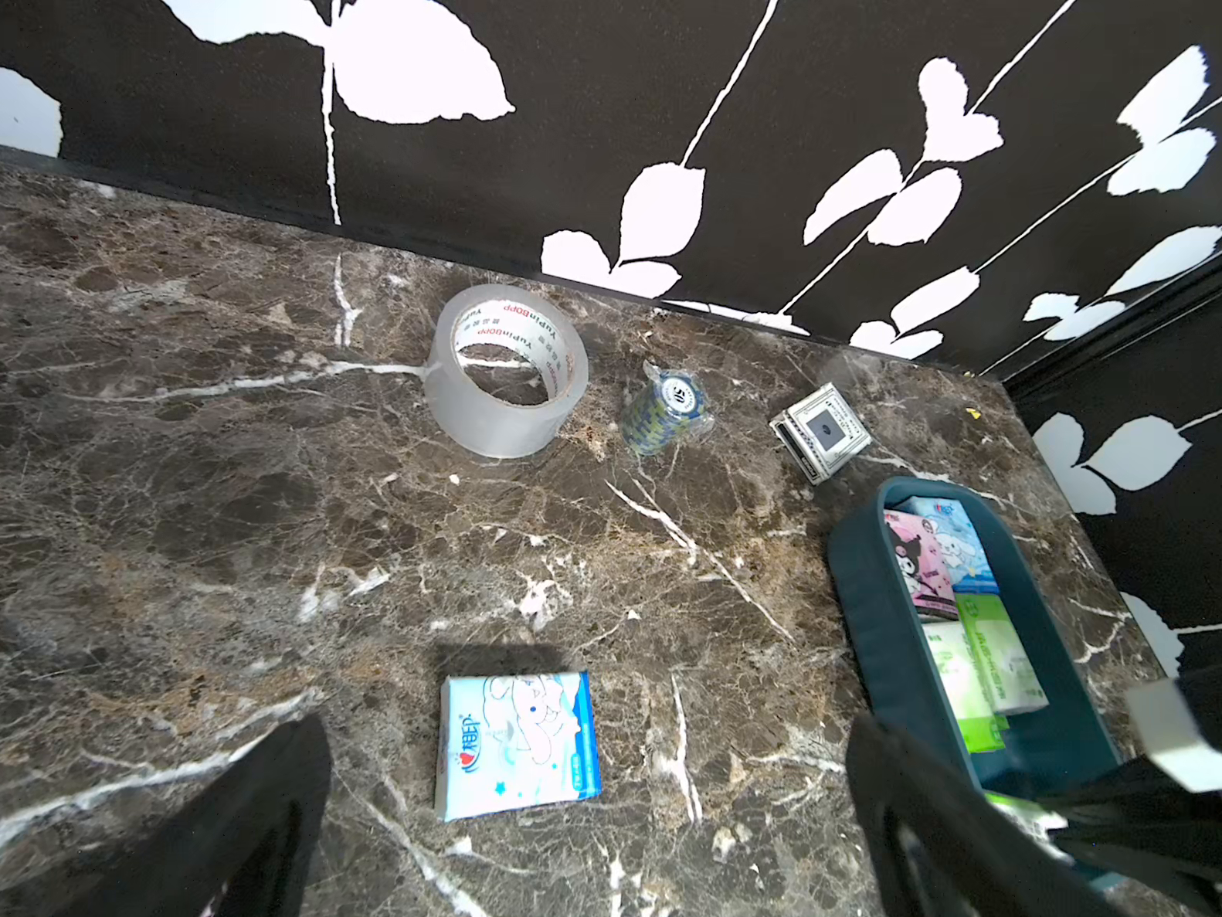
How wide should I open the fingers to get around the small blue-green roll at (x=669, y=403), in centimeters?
3.9 cm
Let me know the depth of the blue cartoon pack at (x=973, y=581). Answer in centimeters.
39.0 cm
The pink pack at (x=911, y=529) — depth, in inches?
15.2 in
